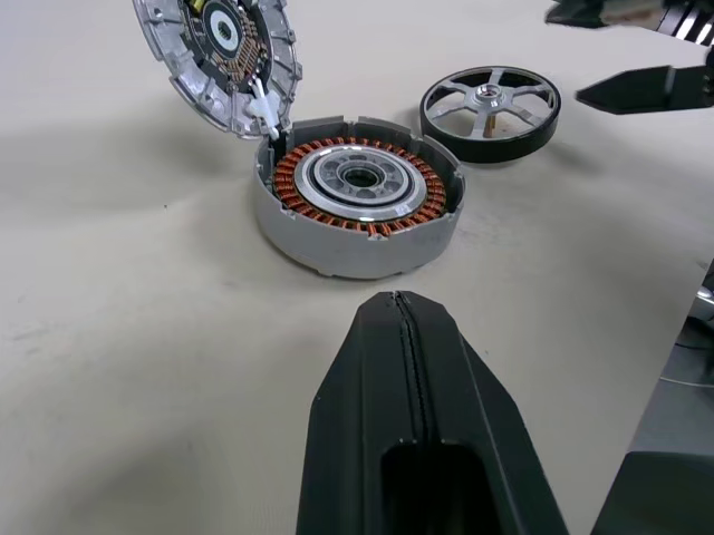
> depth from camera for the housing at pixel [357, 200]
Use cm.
Close to 18.3 cm.
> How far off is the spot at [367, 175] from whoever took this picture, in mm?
Close to 202 mm.
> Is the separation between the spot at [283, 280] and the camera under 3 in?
No
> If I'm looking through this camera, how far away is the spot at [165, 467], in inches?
Looks like 4.8 in.
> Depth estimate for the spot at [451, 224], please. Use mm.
Approximately 181 mm.
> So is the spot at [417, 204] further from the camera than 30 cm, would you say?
No
